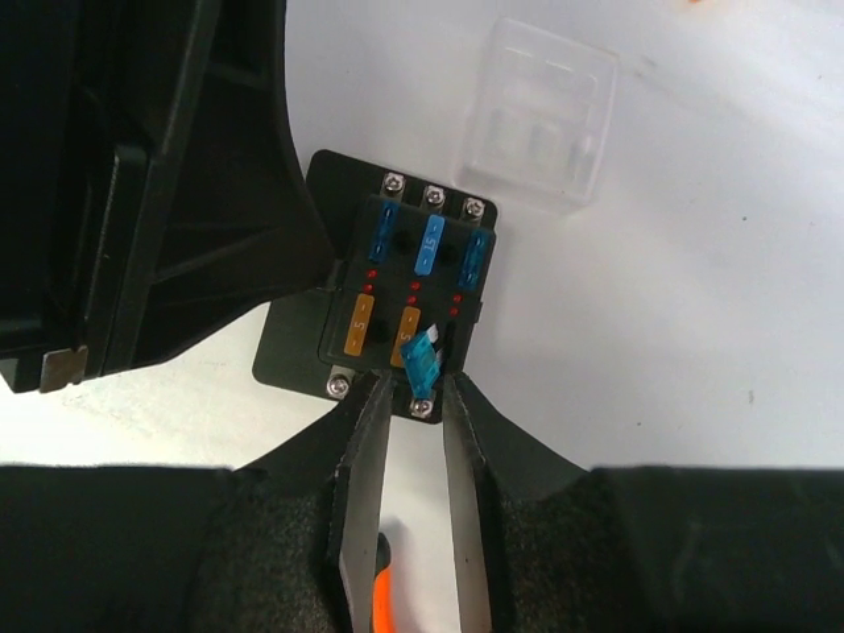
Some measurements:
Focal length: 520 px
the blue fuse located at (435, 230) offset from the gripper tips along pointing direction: 4.9 cm.
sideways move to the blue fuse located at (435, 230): Right 0.9 cm.
